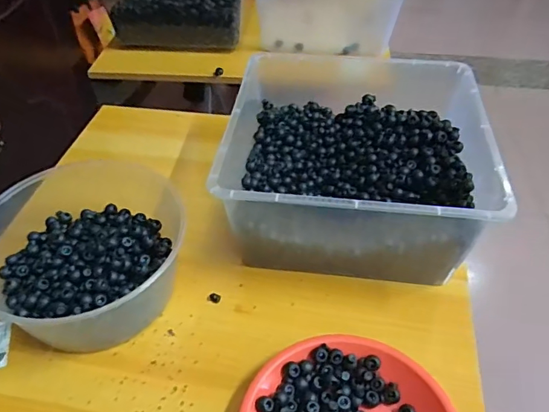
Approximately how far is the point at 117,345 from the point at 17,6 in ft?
1.78

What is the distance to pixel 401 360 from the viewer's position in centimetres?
46.2

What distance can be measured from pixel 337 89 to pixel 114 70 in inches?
17.47

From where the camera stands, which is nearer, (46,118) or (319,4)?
(46,118)

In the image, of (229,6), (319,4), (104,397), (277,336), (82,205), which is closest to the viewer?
(104,397)

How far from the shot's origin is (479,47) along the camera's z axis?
2.24 metres

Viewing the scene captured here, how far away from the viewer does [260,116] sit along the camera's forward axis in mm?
660

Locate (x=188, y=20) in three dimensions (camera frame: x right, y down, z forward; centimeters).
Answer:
(-16.2, -35.0, 88.9)

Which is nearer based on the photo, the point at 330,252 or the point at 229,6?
the point at 330,252

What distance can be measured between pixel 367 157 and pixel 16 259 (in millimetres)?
450

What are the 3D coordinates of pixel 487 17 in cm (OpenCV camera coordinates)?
(96.8, -85.8, 219.2)

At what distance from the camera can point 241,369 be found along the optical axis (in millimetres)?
488

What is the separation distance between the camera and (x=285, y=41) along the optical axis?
3.155 ft

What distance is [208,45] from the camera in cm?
92.3

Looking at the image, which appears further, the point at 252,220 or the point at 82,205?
the point at 82,205

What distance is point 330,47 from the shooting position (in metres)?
0.98

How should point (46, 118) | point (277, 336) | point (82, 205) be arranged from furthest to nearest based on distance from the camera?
point (46, 118) > point (82, 205) > point (277, 336)

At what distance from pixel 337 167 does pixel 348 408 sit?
1.061ft

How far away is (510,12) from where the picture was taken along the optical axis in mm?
2116

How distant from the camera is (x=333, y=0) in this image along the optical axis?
1.04 m

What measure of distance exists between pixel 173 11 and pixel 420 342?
727 mm

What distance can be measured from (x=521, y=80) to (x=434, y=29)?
79.1cm

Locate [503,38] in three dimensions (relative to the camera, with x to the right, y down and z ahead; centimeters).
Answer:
(102.5, -75.1, 216.3)
